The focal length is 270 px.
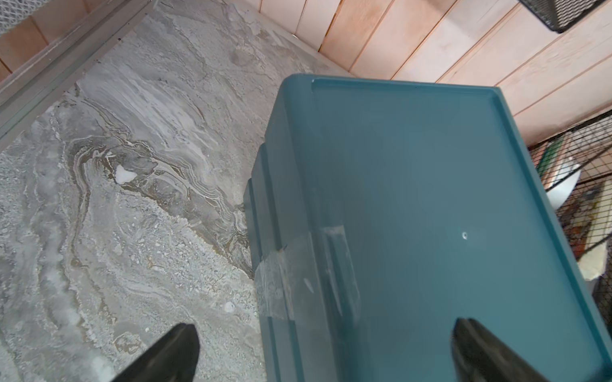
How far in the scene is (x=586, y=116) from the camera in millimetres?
395

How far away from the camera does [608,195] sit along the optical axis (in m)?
0.380

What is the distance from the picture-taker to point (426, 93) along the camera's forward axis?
0.577 ft

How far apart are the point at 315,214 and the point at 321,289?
0.032 metres

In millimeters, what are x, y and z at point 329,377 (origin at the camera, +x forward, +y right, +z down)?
(129, 11, 81)

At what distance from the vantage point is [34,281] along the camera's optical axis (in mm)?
267

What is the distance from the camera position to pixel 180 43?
38.0cm

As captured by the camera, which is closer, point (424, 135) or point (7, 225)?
point (424, 135)

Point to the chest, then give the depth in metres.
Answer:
[425,222], 0.145 metres

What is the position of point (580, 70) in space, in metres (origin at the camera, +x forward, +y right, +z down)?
(0.349, 0.393, -0.161)

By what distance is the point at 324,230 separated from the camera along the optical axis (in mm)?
124

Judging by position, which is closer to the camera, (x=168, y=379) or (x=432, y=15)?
(x=168, y=379)

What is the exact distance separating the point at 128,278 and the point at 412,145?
293 millimetres

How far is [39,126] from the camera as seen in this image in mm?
302

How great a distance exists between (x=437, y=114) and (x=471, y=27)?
0.966 ft

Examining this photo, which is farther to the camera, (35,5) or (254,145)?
(254,145)

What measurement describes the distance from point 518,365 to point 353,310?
0.200 feet

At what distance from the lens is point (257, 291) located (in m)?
0.301
